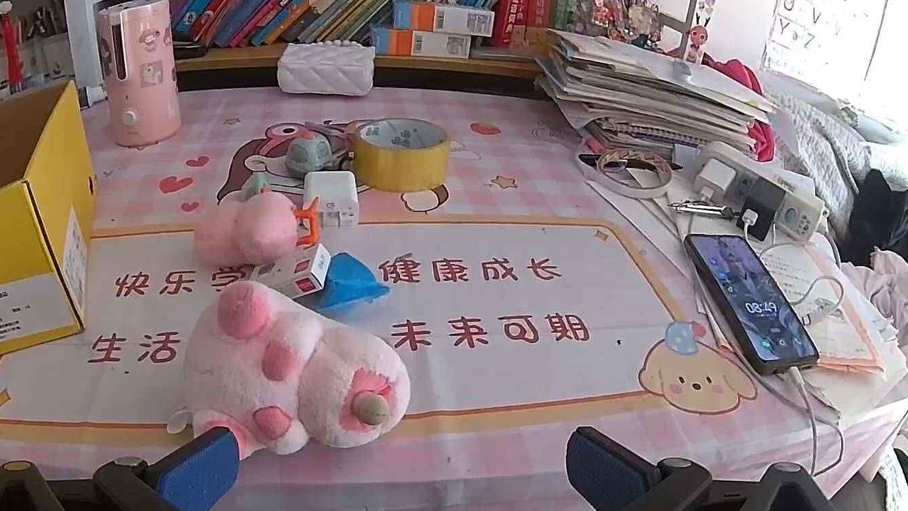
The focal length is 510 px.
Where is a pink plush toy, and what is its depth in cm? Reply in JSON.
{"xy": [296, 376], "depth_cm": 21.4}
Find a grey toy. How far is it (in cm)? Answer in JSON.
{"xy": [310, 154], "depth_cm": 43.1}
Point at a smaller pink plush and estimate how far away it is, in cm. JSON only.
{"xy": [249, 229], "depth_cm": 31.5}
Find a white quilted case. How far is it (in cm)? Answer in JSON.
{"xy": [326, 69], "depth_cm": 58.7}
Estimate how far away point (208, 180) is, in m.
0.45
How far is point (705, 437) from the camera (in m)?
0.27
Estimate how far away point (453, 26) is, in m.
0.65
